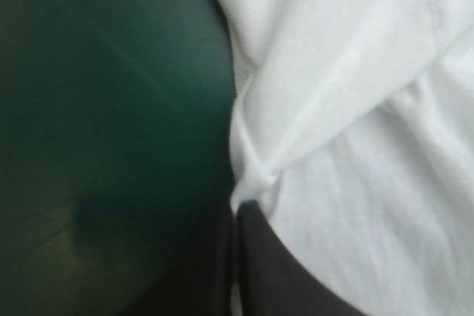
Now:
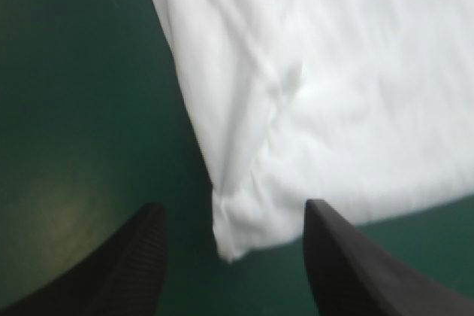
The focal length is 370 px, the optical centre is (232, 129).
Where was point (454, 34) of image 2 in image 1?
out of view
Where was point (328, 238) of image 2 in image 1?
on the gripper
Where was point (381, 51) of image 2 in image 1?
out of view
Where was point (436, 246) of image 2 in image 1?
out of view
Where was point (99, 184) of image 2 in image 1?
out of view
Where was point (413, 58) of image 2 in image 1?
out of view
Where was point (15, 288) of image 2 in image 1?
out of view
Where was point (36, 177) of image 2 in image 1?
out of view
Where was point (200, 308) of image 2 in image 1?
out of view
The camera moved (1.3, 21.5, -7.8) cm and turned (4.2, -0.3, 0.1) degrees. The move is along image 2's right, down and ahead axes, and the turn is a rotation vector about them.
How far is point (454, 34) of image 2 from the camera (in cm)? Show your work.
Match in image 1: out of view, so can't triangulate
Estimated depth ≈ 21.0 cm
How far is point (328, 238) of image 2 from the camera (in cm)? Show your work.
Match in image 1: it moves with the camera, so can't triangulate
Estimated depth ≈ 9.4 cm
